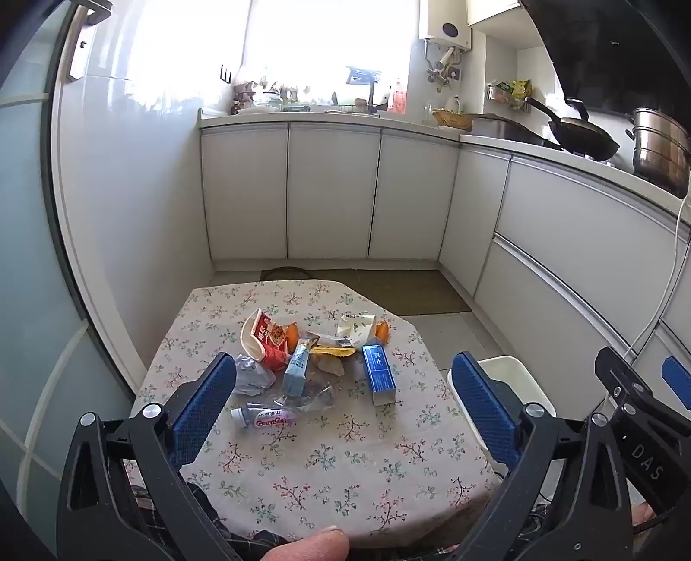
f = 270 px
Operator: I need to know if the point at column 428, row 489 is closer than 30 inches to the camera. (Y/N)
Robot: Y
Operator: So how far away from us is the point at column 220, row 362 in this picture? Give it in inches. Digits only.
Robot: 4
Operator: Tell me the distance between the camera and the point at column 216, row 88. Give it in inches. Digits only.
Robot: 37
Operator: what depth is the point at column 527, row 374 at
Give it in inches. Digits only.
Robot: 19
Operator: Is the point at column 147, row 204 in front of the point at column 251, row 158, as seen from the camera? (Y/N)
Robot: Y
